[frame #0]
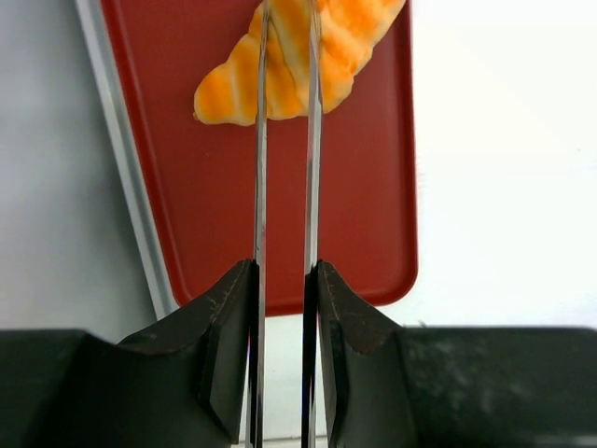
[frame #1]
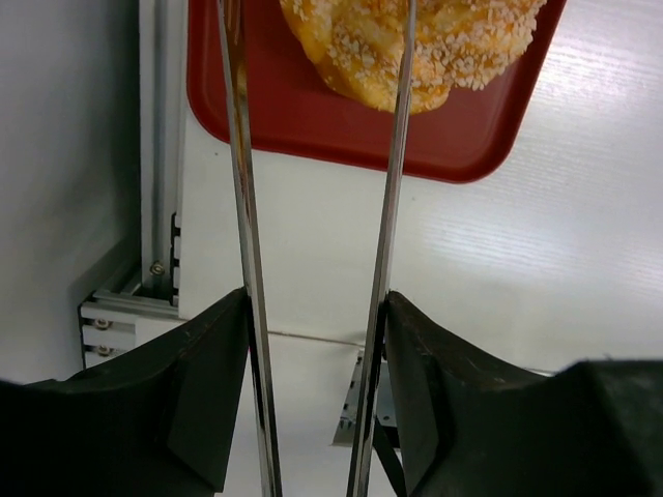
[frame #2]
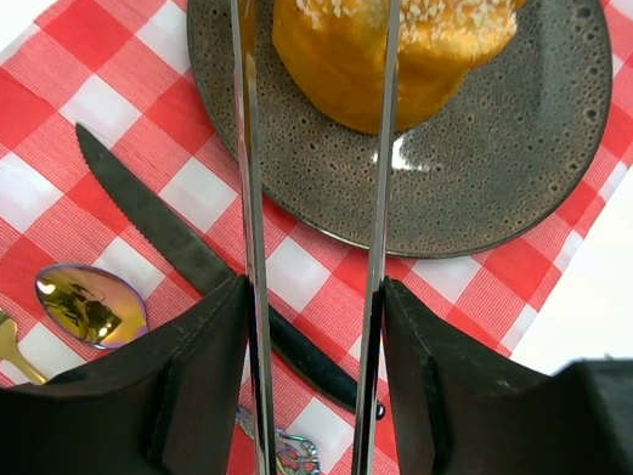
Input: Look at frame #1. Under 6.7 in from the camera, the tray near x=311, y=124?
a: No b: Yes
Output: a
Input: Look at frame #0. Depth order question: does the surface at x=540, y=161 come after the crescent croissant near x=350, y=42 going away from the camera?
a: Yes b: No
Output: a
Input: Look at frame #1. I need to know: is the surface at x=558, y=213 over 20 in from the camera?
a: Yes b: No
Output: b
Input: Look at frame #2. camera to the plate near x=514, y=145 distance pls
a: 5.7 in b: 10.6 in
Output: b
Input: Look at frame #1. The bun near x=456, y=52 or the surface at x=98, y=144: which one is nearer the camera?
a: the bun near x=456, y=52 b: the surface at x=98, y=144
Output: a
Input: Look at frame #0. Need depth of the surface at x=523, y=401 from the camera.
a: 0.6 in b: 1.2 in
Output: b
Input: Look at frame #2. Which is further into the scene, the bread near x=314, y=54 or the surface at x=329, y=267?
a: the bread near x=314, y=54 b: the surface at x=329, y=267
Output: b
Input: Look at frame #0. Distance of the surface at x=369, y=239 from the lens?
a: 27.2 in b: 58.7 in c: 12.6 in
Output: c
